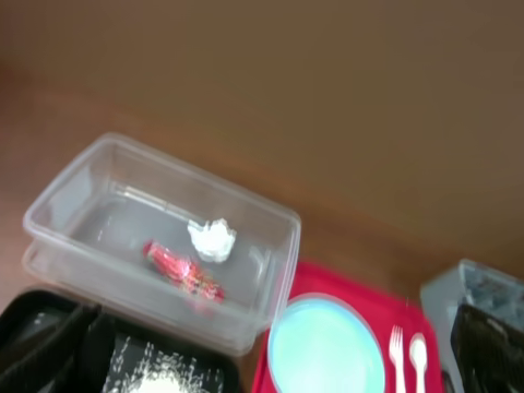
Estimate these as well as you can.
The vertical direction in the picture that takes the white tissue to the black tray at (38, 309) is down.
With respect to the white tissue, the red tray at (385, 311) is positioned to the right in the frame.
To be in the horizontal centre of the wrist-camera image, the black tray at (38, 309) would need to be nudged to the right.
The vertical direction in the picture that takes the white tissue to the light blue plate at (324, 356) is down.
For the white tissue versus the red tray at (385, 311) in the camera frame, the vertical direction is up.
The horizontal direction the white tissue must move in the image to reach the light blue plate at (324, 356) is right.
